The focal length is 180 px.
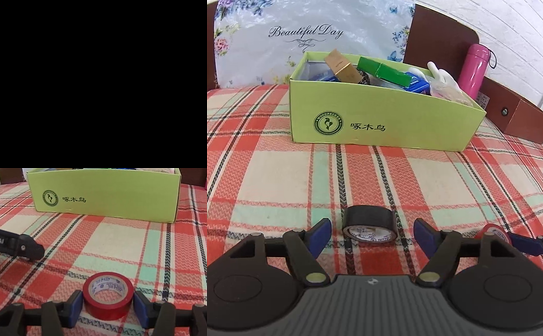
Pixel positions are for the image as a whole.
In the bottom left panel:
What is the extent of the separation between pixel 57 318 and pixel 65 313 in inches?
0.80

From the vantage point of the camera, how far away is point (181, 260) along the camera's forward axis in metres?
0.213

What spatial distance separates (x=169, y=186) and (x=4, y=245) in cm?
23.2

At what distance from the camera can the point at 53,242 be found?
260 mm

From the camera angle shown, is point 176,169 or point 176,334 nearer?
point 176,334

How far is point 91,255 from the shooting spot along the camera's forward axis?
233mm

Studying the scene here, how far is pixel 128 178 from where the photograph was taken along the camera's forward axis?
0.841 feet

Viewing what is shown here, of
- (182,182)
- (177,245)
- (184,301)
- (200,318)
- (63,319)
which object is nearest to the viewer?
(200,318)

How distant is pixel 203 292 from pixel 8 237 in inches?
7.85

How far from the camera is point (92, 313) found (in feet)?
0.478

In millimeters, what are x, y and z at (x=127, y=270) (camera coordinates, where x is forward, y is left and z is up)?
(206, -28, -22)

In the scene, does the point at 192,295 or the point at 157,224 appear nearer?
the point at 192,295

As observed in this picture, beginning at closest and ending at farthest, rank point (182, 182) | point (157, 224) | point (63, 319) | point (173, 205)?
point (63, 319) → point (173, 205) → point (157, 224) → point (182, 182)

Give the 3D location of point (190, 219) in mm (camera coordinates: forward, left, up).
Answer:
(287, -154, 57)

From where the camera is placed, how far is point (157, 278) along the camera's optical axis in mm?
192

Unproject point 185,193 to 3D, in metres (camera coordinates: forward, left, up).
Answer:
(0.370, -0.190, 0.134)

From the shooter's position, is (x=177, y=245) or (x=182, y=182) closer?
(x=177, y=245)

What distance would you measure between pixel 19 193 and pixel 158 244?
44.7 centimetres

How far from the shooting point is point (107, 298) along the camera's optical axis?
153 mm

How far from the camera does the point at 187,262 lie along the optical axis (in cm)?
20.9

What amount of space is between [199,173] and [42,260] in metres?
0.467

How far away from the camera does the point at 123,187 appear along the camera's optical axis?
0.884 ft

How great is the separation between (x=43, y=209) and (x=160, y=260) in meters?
0.254
